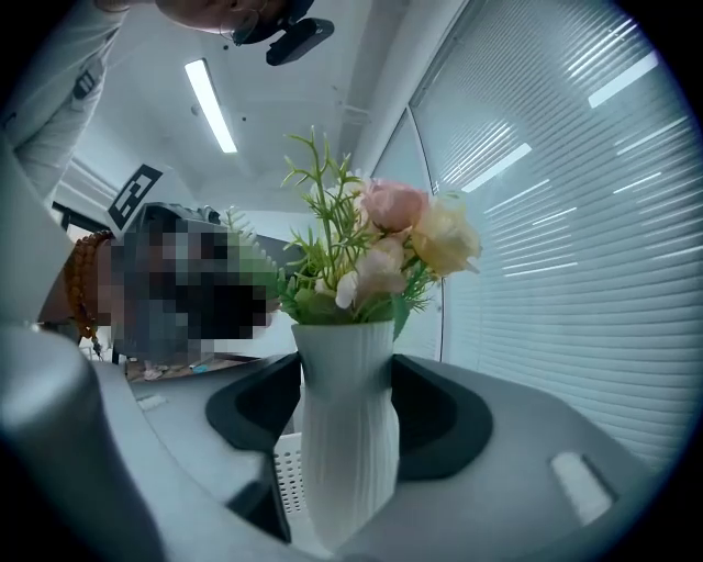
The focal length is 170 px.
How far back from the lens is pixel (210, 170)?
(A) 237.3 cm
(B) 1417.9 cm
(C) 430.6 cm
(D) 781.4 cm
A
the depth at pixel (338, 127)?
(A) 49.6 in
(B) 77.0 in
B
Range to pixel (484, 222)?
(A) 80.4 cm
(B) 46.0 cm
B
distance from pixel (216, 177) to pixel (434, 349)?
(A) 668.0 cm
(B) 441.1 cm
B
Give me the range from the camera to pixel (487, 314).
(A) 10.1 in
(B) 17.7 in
B
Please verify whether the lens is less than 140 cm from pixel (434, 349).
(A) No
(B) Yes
B
